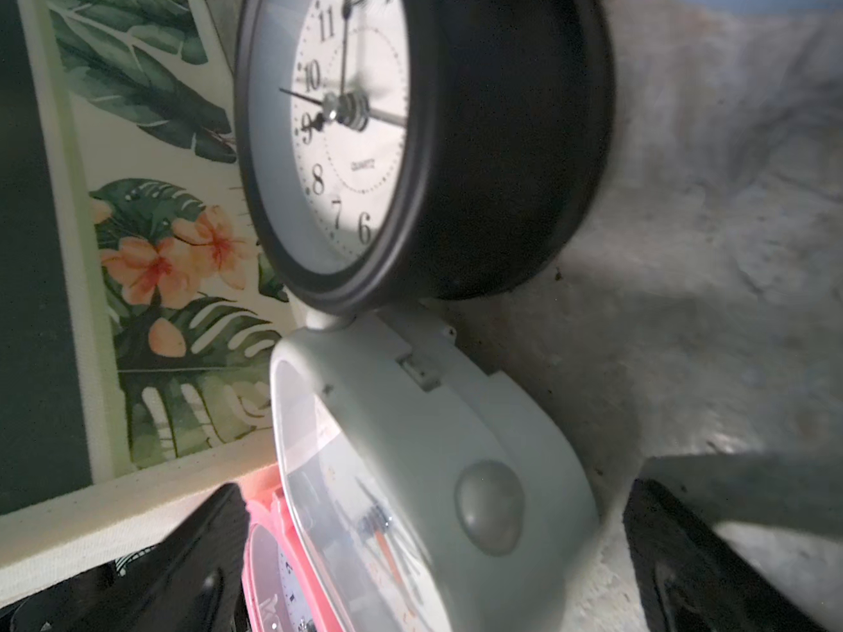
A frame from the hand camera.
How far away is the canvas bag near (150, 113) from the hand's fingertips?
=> 19.8 cm
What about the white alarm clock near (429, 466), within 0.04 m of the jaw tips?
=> Yes
